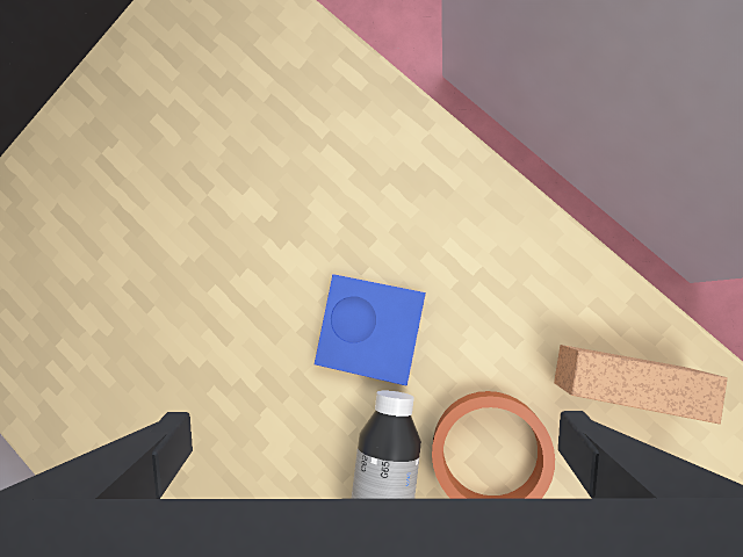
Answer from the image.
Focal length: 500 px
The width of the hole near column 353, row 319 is 4 cm.
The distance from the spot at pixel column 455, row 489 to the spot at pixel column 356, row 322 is 15 cm.
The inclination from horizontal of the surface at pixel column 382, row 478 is 0°.
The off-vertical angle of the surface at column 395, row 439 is 58°.
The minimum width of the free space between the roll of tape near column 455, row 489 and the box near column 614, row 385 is 3 cm.
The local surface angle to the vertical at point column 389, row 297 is 90°.
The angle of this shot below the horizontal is 81°.
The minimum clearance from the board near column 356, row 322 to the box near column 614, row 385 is 11 cm.
